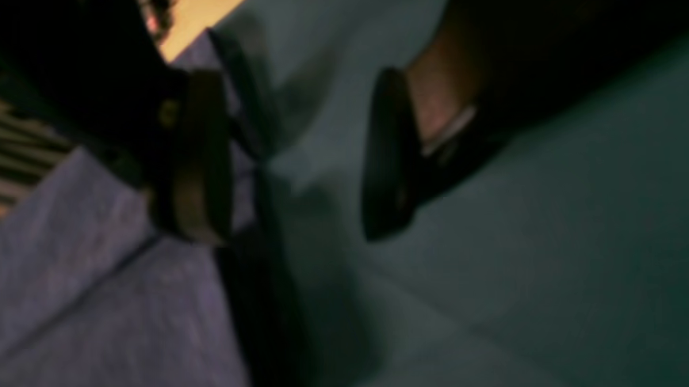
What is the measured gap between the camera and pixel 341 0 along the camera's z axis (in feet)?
0.58

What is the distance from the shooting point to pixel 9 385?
0.20 meters

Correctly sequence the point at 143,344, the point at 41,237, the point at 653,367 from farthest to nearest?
the point at 41,237
the point at 143,344
the point at 653,367

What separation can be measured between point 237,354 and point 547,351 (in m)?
0.08

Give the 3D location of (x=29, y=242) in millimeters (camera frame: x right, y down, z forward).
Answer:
(-182, 29, 226)

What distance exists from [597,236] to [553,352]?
0.03 metres

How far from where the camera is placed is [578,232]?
114 mm

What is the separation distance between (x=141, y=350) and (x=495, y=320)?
0.12 m

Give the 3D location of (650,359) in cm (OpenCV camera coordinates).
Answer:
(6.5, 3.5, 10.2)

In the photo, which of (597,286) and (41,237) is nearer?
(597,286)

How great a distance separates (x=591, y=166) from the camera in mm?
118

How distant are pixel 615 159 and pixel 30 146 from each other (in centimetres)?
42.3

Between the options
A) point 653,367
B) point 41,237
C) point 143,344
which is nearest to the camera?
point 653,367

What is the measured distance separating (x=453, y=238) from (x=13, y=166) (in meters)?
0.38

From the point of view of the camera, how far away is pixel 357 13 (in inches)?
6.67

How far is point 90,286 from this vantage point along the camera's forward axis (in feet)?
0.60

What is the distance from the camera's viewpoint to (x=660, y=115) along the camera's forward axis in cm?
11.5

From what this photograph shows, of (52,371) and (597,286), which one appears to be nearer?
(597,286)

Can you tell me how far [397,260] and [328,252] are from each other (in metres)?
0.02

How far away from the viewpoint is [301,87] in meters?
0.17

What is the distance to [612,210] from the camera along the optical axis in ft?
0.37

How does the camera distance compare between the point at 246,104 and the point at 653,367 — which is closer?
the point at 653,367

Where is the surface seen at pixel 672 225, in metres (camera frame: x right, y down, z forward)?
(0.073, 0.007, 0.107)
